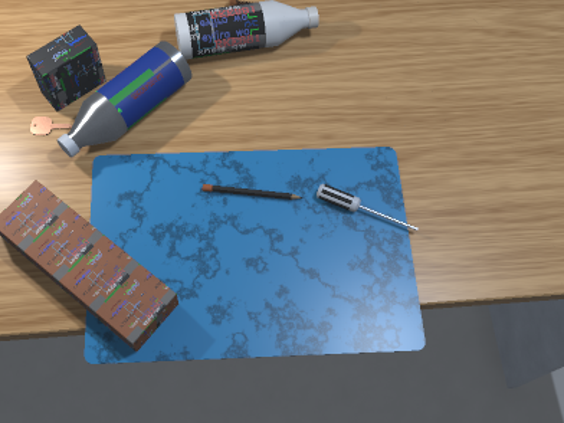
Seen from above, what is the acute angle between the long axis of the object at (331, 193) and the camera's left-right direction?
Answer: about 22 deg
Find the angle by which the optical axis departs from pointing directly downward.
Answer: about 23 deg
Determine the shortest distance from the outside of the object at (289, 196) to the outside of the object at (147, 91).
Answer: about 0.122 metres
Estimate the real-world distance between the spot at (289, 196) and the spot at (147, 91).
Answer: about 0.231 metres
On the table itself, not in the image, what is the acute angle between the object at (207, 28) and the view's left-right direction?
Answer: about 13 deg
